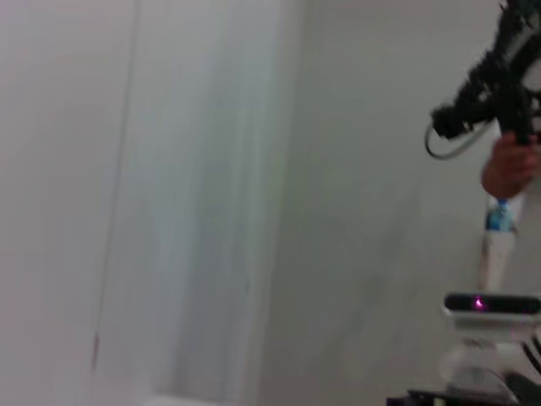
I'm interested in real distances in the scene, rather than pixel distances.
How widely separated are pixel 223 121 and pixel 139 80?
1.222ft

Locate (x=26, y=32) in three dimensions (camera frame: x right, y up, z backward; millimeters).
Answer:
(-226, 164, -494)

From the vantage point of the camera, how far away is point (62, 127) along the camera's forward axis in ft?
1.85

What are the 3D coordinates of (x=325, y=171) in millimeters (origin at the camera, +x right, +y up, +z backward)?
(207, 118, -1779)

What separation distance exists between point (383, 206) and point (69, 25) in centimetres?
136.4

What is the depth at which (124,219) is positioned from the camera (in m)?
0.72

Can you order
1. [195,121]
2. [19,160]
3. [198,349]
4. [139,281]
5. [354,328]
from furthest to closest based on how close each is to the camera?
[354,328] > [198,349] > [195,121] > [139,281] > [19,160]

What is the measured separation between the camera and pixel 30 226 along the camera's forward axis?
1.735ft

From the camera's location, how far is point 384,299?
173.3 centimetres

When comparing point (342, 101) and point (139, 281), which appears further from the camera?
point (342, 101)

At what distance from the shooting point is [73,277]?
61.3 centimetres

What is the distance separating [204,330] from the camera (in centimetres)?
110.7

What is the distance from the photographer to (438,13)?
182.3 cm

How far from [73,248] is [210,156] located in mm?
462

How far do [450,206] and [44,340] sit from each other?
4.803 ft

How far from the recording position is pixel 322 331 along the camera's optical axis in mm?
1732

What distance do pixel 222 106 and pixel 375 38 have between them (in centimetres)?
97.7

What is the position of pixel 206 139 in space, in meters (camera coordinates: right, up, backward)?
(-0.113, 0.128, -0.995)

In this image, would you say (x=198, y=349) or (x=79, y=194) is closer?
(x=79, y=194)

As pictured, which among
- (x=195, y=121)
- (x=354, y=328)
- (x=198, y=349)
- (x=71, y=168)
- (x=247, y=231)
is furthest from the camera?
(x=354, y=328)

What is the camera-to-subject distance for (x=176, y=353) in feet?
3.15

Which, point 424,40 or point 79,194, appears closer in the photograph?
point 79,194

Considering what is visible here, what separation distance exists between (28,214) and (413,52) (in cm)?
158.7
